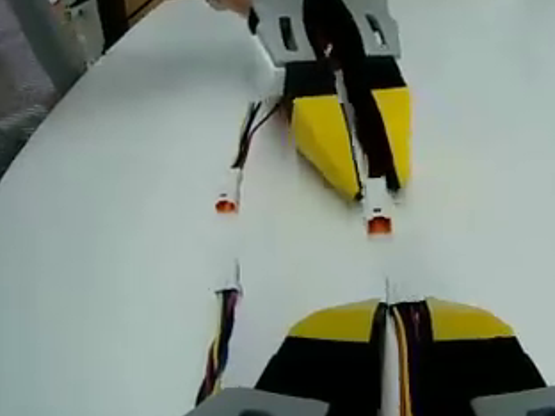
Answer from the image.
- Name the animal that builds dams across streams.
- The beaver
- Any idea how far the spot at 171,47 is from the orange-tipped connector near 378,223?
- 31.9 centimetres
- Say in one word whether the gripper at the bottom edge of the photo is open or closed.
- Closed
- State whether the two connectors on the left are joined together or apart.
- They are apart, with a gap between them.
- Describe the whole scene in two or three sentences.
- Two grippers with black and yellow fingers face each other over a white surface, one at the top and one at the bottom. Thin cables with small white connectors, two of them with orange ends, lie between and beside them. A darker area is visible past the edge of the surface at the upper left.
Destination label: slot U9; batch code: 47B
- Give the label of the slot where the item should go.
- Slot U9
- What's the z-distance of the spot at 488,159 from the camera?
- 17.7 centimetres
